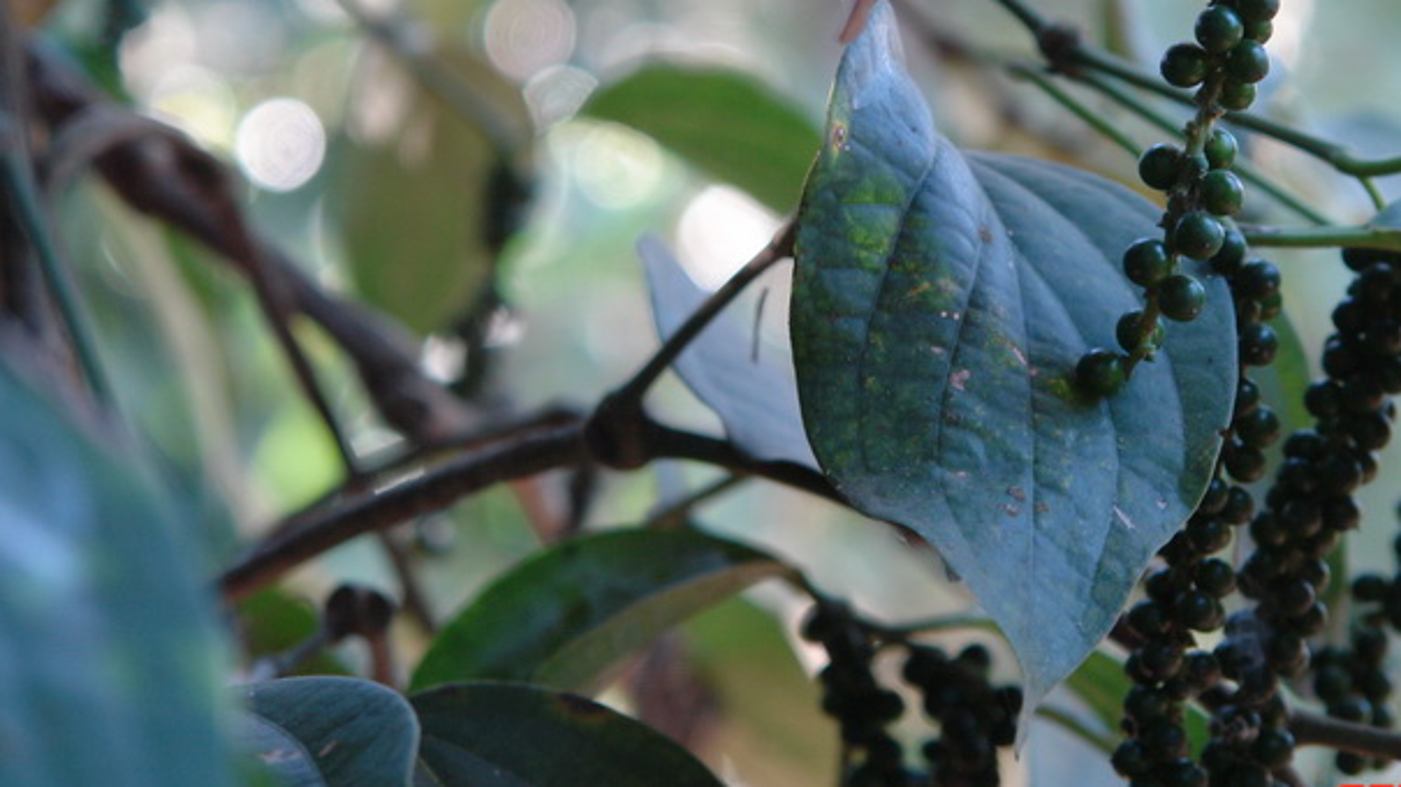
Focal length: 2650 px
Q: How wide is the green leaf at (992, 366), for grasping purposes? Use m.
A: approximately 0.073 m
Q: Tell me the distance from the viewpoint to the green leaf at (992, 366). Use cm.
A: approximately 44.9 cm
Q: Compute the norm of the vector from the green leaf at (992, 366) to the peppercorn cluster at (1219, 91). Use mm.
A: approximately 60 mm
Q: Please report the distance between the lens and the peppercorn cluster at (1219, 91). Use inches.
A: approximately 17.6 in
